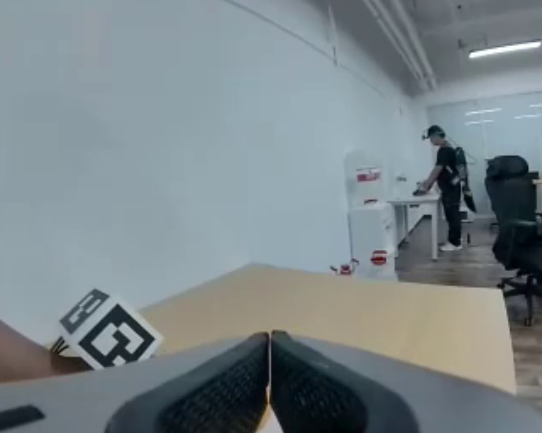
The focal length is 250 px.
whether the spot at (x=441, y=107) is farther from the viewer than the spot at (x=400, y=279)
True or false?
true
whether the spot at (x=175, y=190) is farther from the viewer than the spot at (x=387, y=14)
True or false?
false
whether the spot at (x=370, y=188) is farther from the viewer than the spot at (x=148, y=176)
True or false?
true
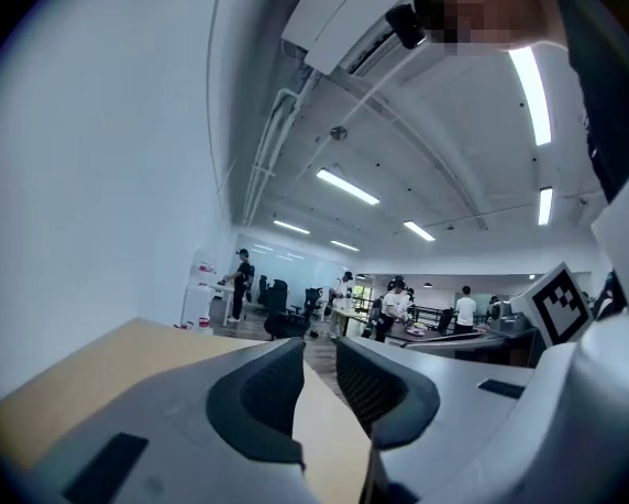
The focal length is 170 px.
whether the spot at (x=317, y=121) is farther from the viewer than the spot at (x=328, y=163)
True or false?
false
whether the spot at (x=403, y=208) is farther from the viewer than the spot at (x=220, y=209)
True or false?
true
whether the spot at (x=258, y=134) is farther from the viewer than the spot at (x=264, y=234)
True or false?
false
